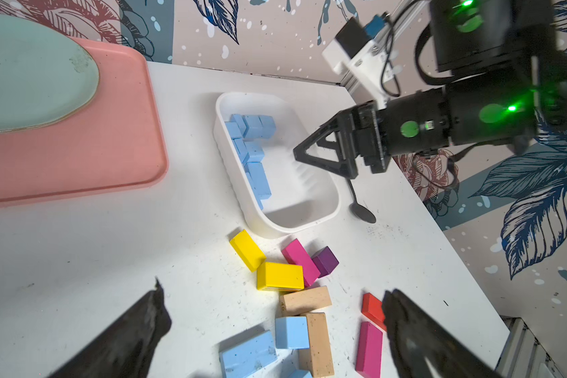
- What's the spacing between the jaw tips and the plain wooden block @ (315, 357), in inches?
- 9.1in.
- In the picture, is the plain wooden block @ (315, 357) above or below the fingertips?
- Below.
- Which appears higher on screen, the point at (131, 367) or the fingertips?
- The fingertips.
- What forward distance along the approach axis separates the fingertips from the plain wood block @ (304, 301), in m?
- 0.138m.
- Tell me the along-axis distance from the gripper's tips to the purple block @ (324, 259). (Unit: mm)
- 185mm.
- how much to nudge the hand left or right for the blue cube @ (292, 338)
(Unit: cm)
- Right: 2.4cm.
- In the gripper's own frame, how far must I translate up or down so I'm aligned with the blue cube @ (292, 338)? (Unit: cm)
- Down: 19.2cm.
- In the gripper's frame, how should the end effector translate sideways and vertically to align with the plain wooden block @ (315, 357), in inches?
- Right: 2.0in and down: 8.3in.
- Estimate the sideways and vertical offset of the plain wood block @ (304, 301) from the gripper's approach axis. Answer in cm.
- Right: 4.3cm and down: 19.8cm.
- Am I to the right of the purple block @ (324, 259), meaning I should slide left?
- Nope.
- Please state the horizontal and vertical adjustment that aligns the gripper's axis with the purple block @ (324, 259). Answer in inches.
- Right: 3.1in and down: 6.9in.
